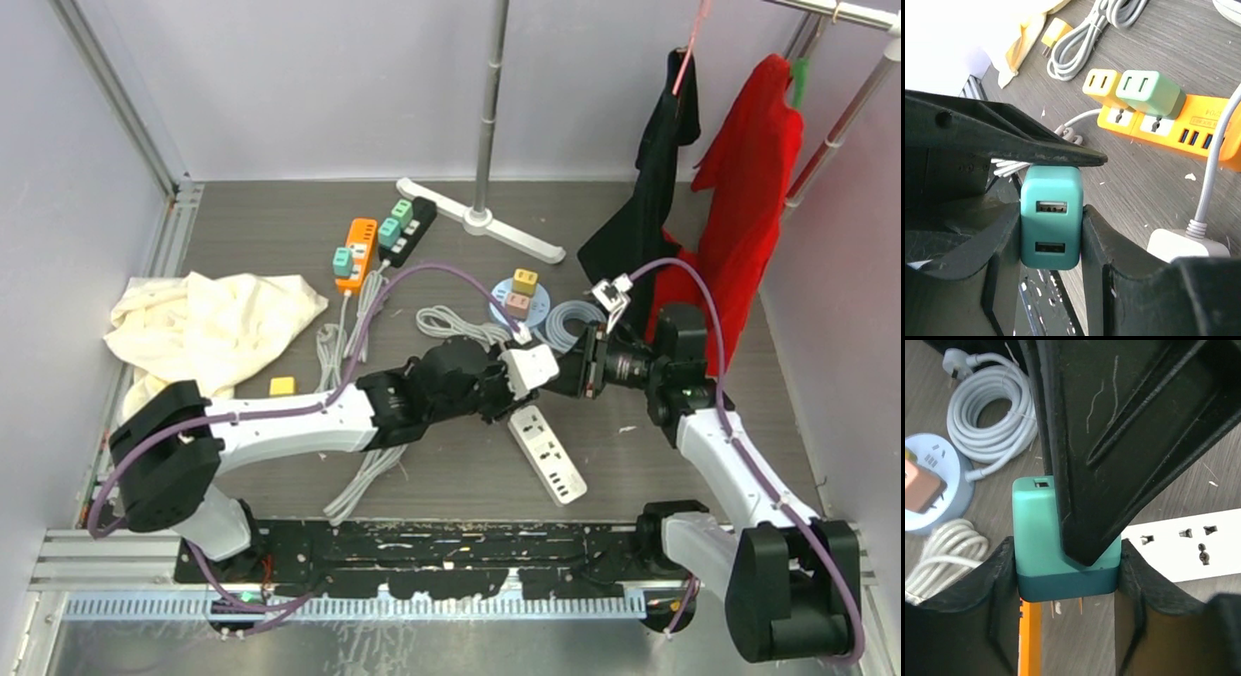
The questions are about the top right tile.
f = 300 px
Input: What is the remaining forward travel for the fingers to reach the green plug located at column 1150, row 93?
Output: 11.7 centimeters
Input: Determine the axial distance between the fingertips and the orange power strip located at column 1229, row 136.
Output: 8.3 centimeters
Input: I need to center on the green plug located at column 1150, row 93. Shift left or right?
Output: right
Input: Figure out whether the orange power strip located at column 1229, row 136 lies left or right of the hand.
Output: right
